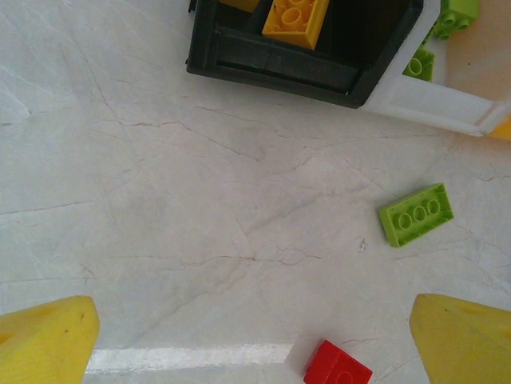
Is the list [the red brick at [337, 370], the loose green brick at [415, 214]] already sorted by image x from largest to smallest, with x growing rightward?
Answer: no
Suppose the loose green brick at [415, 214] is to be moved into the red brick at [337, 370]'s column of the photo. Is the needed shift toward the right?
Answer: no
